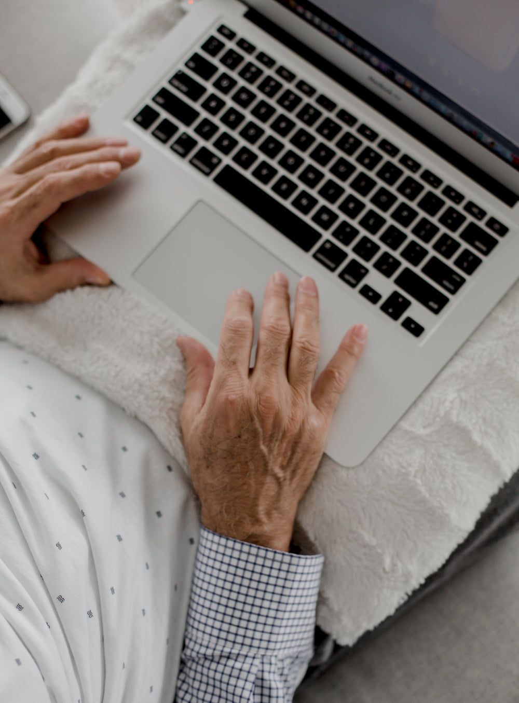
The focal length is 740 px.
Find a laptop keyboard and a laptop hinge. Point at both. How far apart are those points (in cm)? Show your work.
Laptop keyboard: pixel (321, 176), depth: about 55.8 cm
Laptop hinge: pixel (385, 110), depth: about 56.7 cm
Offset in the image plane: about 7.3 cm
Depth offset = 56.7 - 55.8 = 0.9 cm
Total distance = sqrt(offset in the image plane^2 + depth offset^2) = sqrt(7.3^2 + 0.9^2) = 7.4 cm
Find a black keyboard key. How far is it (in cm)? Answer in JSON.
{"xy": [268, 208], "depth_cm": 56.1}
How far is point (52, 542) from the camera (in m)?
0.506
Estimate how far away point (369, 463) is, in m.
0.542
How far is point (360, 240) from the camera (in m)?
0.547
